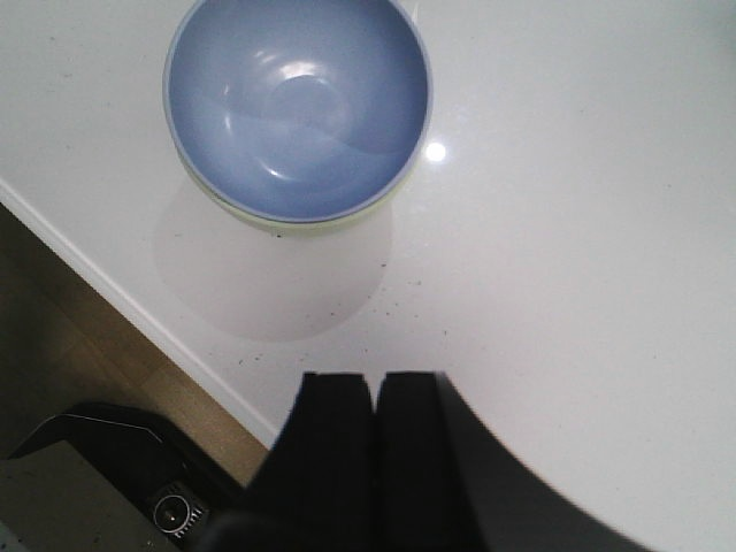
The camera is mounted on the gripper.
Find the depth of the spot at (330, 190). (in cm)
It's roughly 32.8 centimetres from the lens.
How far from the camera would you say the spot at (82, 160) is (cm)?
It's roughly 34.8 centimetres from the lens.
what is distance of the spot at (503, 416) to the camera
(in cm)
The camera is 31.1 centimetres from the spot at (503, 416).
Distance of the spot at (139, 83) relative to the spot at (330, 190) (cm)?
Looks like 15.2 centimetres.
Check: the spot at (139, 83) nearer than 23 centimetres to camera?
no
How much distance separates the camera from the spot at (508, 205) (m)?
Depth: 0.356 metres.
